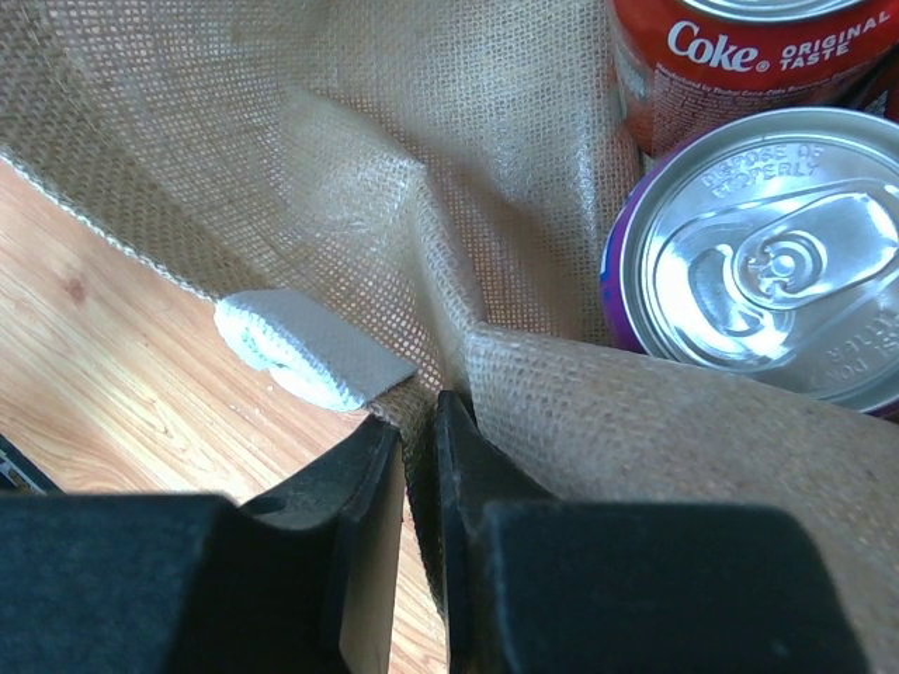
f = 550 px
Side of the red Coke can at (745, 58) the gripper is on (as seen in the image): left
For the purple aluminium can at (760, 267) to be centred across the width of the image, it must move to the left.
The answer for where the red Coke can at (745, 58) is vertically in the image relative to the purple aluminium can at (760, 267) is up.
